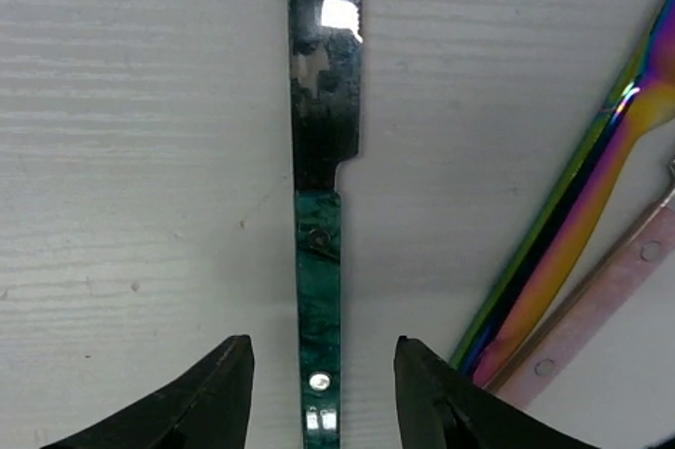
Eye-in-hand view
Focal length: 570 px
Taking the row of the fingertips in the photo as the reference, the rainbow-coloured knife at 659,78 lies above it.
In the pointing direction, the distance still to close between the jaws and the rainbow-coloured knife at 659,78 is 2 in.
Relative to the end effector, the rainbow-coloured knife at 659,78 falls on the right.
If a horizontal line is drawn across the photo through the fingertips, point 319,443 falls below it.
